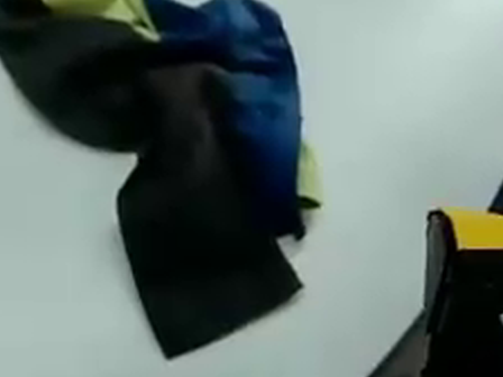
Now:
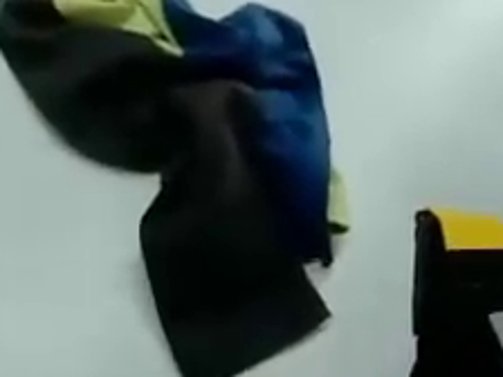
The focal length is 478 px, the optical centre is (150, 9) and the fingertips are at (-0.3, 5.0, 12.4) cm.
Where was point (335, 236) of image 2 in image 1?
[307, 211]
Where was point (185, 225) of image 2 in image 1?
[159, 201]
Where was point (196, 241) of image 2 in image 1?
[170, 218]
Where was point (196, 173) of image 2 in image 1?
[168, 151]
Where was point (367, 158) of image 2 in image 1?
[362, 158]
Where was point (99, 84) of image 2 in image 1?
[81, 70]
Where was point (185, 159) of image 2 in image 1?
[158, 137]
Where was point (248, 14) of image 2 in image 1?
[224, 1]
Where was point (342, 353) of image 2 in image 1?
[315, 324]
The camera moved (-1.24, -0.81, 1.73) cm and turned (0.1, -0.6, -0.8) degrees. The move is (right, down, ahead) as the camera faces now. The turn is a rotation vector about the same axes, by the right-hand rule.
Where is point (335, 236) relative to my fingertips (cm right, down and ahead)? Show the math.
Same point in image 1: (307, 211)
Lens distortion: too large to triangulate
Depth: about 25.7 cm
Right of the camera: about 11.5 cm
Down from the camera: about 14.1 cm
From the fingertips = (right, down, depth) - fingertips = (11.5, 14.1, 25.7) - (-0.3, 5.0, 12.4) = (11.8, 9.1, 13.3) cm
Is that point where the fingertips would close? no
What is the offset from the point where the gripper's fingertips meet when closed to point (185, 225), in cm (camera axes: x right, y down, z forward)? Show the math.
Same point in image 1: (159, 201)
Lens distortion: too large to triangulate
Depth: about 23.0 cm
Right of the camera: about 1.8 cm
Down from the camera: about 11.2 cm
From the fingertips = (right, down, depth) - fingertips = (1.8, 11.2, 23.0) - (-0.3, 5.0, 12.4) = (2.1, 6.2, 10.6) cm
Is that point where the fingertips would close? no
